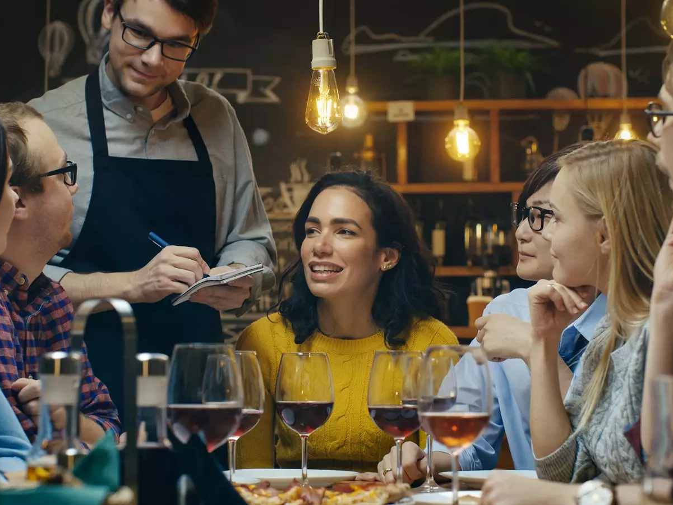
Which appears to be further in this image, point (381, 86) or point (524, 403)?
point (381, 86)

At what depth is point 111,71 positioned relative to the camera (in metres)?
2.69

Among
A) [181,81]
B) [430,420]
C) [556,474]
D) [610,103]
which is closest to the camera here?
[430,420]

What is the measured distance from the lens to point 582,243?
196 centimetres

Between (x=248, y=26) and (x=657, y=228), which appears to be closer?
(x=657, y=228)

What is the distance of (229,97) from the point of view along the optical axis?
18.7 ft

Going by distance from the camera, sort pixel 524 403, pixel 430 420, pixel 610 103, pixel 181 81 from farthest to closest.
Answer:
pixel 610 103 > pixel 181 81 > pixel 524 403 > pixel 430 420

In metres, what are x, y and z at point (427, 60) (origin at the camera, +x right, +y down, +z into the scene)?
(0.56, -1.19, 5.64)

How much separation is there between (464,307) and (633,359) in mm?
4224

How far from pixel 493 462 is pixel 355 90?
3.06 m

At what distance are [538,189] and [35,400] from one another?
148 centimetres

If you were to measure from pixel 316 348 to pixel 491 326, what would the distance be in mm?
837

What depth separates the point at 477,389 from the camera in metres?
1.24

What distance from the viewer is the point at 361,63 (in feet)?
19.1

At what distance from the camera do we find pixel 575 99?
18.3 feet

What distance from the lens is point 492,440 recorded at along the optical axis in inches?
86.8

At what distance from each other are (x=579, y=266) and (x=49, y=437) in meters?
1.33

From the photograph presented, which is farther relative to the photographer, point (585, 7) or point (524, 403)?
point (585, 7)

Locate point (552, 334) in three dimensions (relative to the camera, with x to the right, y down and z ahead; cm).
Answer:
(41, 16, 171)

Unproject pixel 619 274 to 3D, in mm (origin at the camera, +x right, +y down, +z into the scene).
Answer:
(536, 42, 1707)

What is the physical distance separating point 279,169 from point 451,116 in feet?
3.79

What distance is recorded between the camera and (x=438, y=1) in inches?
228

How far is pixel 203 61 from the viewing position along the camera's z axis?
5.68 m
